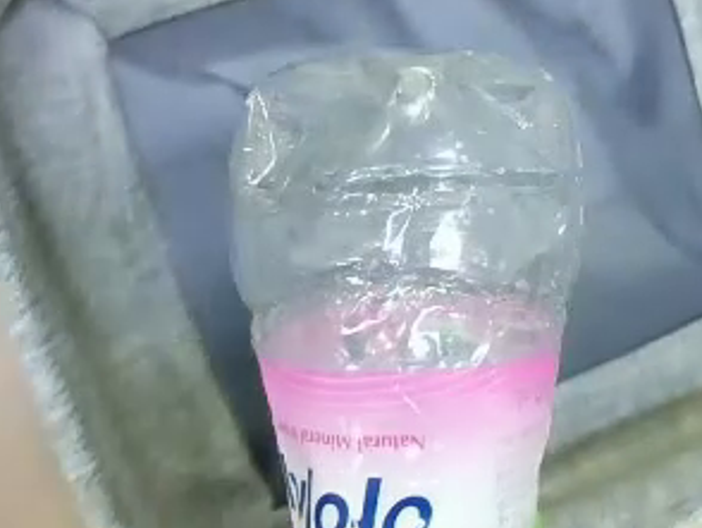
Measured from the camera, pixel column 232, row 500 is 27.2 cm away.
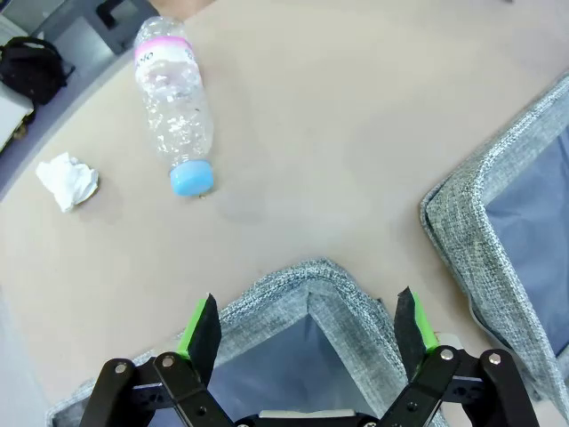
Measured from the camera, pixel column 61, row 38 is 160.1 cm away.
